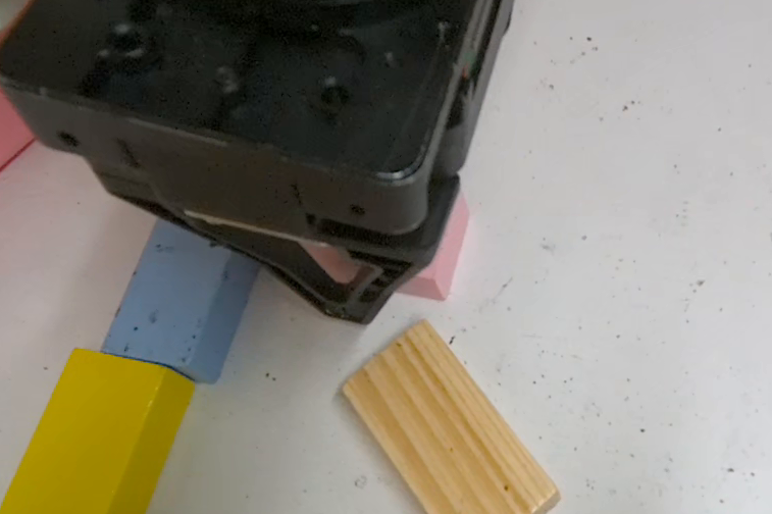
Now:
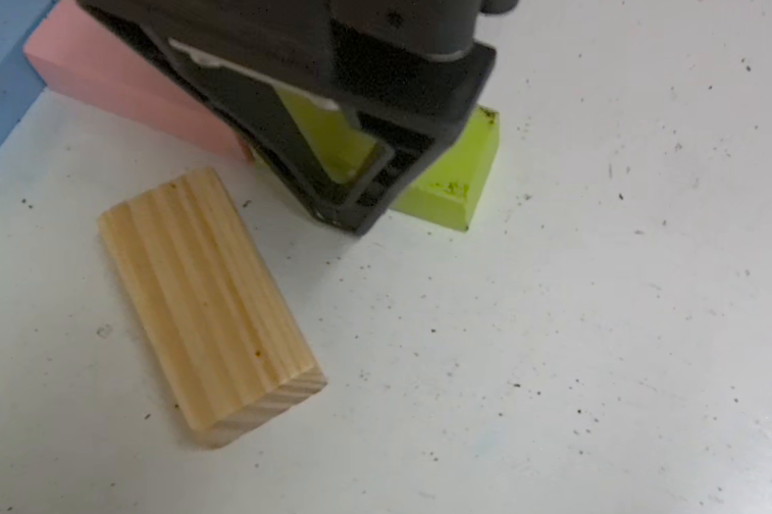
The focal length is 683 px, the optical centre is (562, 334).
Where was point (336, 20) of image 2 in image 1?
moved
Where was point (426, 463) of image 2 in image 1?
out of view
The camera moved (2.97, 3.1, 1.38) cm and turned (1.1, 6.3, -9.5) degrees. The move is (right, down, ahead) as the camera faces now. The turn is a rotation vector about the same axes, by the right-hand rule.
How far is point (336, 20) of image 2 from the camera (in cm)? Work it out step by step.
In image 1: it moved, so can't triangulate
Depth: about 9.8 cm
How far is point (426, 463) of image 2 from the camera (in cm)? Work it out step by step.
In image 1: out of view, so can't triangulate
Depth: about 16.3 cm
